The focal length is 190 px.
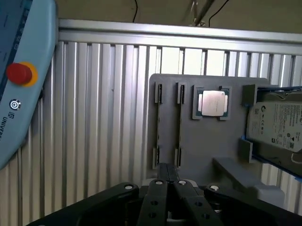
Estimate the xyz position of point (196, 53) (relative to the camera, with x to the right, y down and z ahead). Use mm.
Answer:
(81, -108, 323)

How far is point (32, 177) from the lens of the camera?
33.2 centimetres

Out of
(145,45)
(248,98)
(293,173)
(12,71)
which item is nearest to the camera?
(293,173)

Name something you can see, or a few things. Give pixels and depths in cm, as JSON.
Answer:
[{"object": "silver hard drive", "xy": [277, 124], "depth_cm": 25.0}, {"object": "red button", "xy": [19, 74], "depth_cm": 25.8}, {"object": "processor chip", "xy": [212, 102], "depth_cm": 30.8}, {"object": "grey holder", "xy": [207, 141], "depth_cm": 32.7}]

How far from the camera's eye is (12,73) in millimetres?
257

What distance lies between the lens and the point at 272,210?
0.265 feet

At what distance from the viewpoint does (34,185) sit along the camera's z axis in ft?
1.09

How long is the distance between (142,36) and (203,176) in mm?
271

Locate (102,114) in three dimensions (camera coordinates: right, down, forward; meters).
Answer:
(-0.084, -0.001, 0.327)

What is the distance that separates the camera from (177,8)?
1117mm

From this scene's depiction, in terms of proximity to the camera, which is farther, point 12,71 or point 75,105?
point 75,105

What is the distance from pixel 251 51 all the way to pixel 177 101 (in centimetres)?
16.5

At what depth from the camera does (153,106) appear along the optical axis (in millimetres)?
325

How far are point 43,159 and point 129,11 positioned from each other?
1.06 metres

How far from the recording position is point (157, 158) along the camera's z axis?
0.31 m

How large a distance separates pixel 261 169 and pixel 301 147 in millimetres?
149

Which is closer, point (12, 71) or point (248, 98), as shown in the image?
point (12, 71)

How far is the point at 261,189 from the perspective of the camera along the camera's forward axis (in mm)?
198
